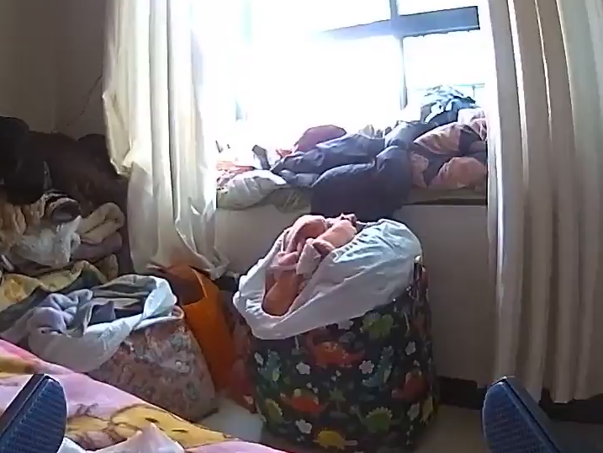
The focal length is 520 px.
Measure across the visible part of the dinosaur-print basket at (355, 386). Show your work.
Real span ≈ 50.4 cm
Edge pixels: (266, 423), (431, 352)
Span in pixels = √((431 − 266)² + (423 − 352)²) = 180 px
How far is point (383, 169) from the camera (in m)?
1.537
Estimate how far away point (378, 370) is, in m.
1.231
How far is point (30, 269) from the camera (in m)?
1.748
